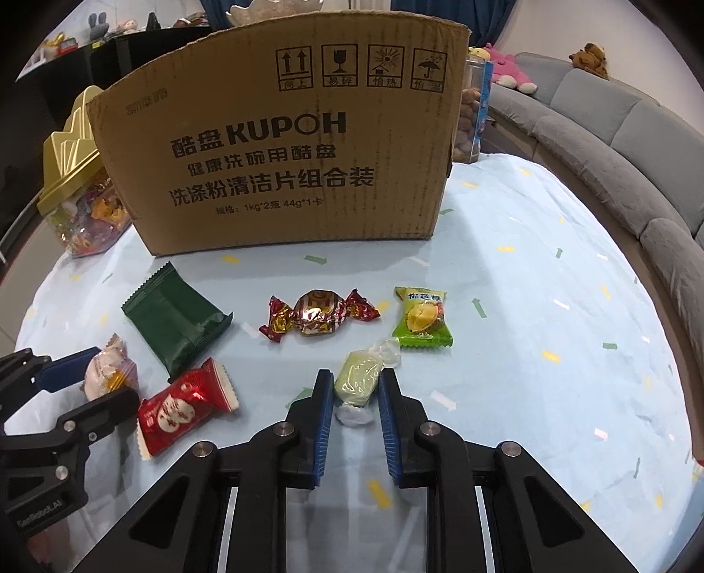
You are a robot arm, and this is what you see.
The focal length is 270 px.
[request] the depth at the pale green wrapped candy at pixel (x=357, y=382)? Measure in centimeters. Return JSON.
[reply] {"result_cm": 11.9}
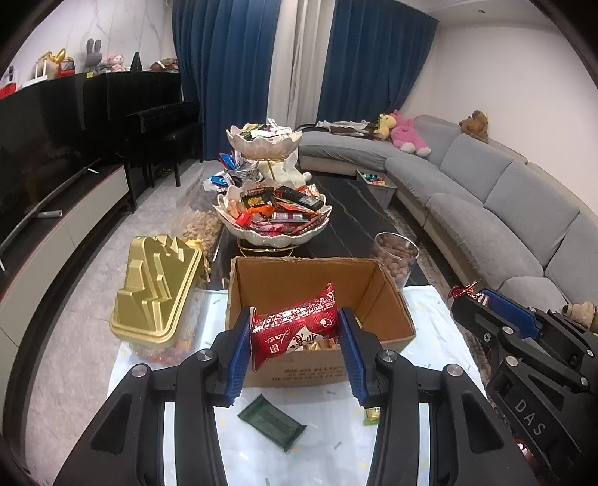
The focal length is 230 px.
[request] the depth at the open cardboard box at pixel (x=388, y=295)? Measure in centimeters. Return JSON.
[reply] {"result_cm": 33.2}
